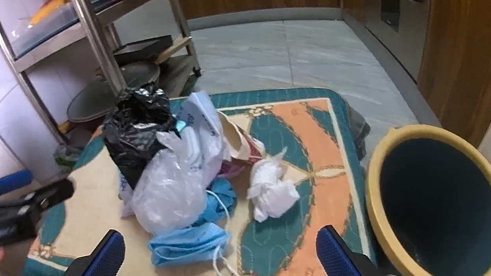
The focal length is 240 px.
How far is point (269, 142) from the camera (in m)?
0.366
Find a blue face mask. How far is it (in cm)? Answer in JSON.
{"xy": [188, 245], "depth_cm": 24.2}
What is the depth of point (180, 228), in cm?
23.2
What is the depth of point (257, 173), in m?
0.283
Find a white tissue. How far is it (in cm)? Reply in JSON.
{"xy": [271, 195], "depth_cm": 26.0}
